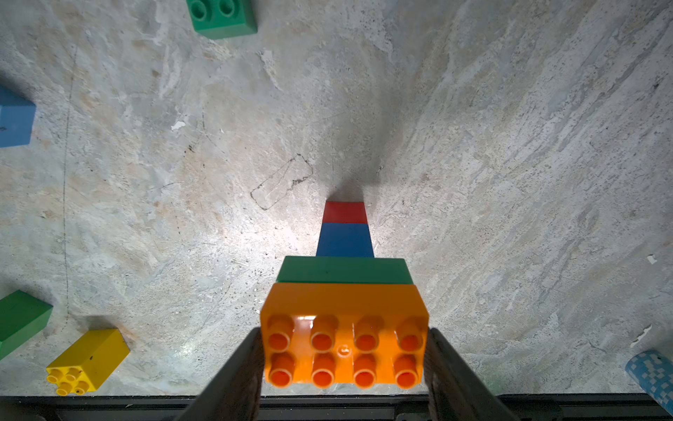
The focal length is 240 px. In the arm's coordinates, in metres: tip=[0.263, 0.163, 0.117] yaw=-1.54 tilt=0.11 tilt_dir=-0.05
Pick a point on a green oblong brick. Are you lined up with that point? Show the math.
Green oblong brick: pixel (312, 269)
Spot straight below the gripper: (344, 342)
Error right in the picture ≈ -0.014 m
Error up in the picture ≈ 0.017 m
Picture right, in the arm's axes = (cos(yaw), sin(yaw)) = (cos(-1.54), sin(-1.54)) = (0.031, -1.000)
Picture up, in the arm's axes = (-sin(yaw), cos(yaw)) = (1.000, 0.031)
Move = error right · picture right + error up · picture up = -0.014 · (0.031, -1.000) + 0.017 · (1.000, 0.031) = (0.017, 0.015) m
Goal = tip + move = (0.263, 0.163) + (0.017, 0.015) = (0.280, 0.178) m
Distance to move = √(0.017² + 0.015²) = 0.023 m
Lined up (within 0.02 m)? 0.023 ≥ 0.02, so no
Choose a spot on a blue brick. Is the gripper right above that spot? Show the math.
Blue brick: pixel (344, 240)
Spot straight below the gripper: (344, 342)
Error right in the picture ≈ 0.000 m
Error up in the picture ≈ 0.009 m
Picture right, in the arm's axes = (cos(yaw), sin(yaw)) = (cos(-1.54), sin(-1.54)) = (0.031, -1.000)
Picture up, in the arm's axes = (-sin(yaw), cos(yaw)) = (1.000, 0.031)
Move = error right · picture right + error up · picture up = 0.000 · (0.031, -1.000) + 0.009 · (1.000, 0.031) = (0.009, 0.000) m
Goal = tip + move = (0.263, 0.163) + (0.009, 0.000) = (0.272, 0.163) m
Distance to move = √(0.009² + 0.000²) = 0.009 m
Lined up (within 0.02 m)? 0.009 < 0.02, so yes
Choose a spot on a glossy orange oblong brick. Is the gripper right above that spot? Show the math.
Glossy orange oblong brick: pixel (353, 329)
Spot straight below the gripper: (344, 342)
Error right in the picture ≈ 0.003 m
Error up in the picture ≈ 0.010 m
Picture right, in the arm's axes = (cos(yaw), sin(yaw)) = (cos(-1.54), sin(-1.54)) = (0.031, -1.000)
Picture up, in the arm's axes = (-sin(yaw), cos(yaw)) = (1.000, 0.031)
Move = error right · picture right + error up · picture up = 0.003 · (0.031, -1.000) + 0.010 · (1.000, 0.031) = (0.010, -0.003) m
Goal = tip + move = (0.263, 0.163) + (0.010, -0.003) = (0.273, 0.160) m
Distance to move = √(0.010² + (-0.003)²) = 0.010 m
Lined up (within 0.02 m)? 0.010 < 0.02, so yes
